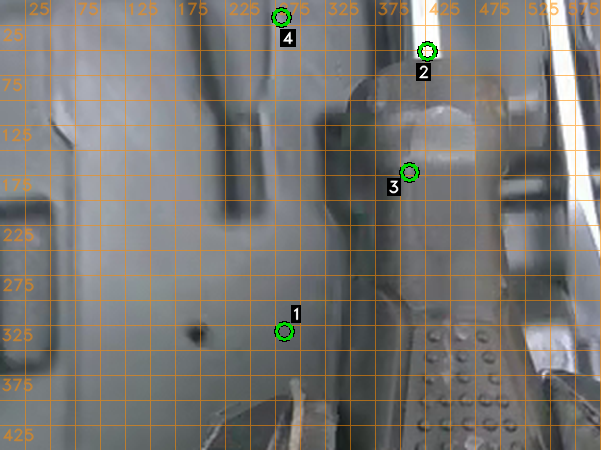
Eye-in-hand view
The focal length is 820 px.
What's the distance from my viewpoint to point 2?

Roughly 0.111 m.

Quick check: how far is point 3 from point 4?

Roughly 0.052 m.

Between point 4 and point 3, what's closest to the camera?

Point 3.

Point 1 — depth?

Roughly 0.119 m.

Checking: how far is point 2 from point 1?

Roughly 0.044 m.

